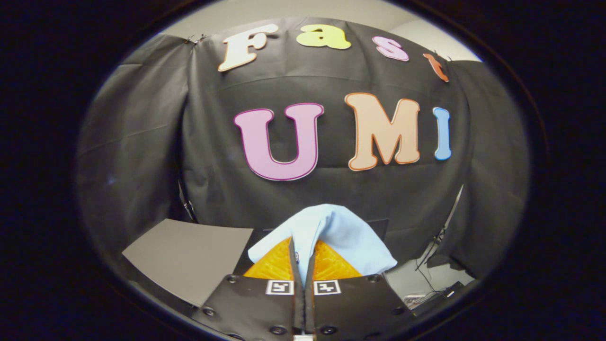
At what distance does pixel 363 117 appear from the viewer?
0.42 meters

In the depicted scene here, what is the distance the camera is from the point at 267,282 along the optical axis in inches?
2.37

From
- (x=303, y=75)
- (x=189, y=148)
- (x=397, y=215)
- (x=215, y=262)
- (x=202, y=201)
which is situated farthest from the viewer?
(x=397, y=215)

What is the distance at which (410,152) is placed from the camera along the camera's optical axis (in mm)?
487

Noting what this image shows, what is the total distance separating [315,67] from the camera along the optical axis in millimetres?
389

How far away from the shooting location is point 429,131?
1.530 ft

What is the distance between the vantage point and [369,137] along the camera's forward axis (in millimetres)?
447

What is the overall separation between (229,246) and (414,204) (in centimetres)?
72.7

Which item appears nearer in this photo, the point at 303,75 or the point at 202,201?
the point at 303,75

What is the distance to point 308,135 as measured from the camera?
1.533ft

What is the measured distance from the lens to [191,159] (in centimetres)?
49.1

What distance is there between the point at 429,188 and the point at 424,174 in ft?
0.31

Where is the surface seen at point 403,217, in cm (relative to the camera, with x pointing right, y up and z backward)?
(44.8, -21.3, -59.3)

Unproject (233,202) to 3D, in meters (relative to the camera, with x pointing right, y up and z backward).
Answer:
(-0.307, -0.123, -0.594)

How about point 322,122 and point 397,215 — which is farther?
point 397,215

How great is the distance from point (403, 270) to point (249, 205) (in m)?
1.16

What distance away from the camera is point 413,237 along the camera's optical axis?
0.64 metres

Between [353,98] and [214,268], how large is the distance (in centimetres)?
60.7

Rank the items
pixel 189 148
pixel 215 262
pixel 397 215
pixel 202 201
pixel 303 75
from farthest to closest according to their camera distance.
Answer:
pixel 397 215, pixel 202 201, pixel 189 148, pixel 303 75, pixel 215 262

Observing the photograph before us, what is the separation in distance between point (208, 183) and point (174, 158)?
0.19 metres

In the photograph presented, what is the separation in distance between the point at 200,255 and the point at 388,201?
665mm

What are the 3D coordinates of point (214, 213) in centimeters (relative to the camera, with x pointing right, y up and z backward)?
(-40.1, -18.2, -57.2)
